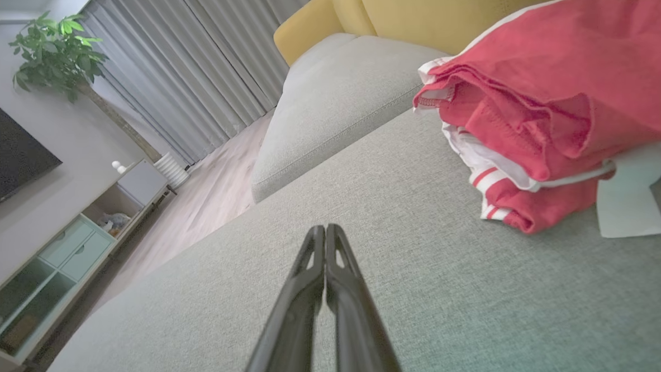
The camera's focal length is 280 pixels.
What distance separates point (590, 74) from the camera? 14.0 cm.
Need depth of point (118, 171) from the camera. 274.9 cm.
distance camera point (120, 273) 191.6 cm.
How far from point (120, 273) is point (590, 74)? 254.2 cm.
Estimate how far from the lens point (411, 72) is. 58.9 cm.
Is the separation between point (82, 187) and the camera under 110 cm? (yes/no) No.
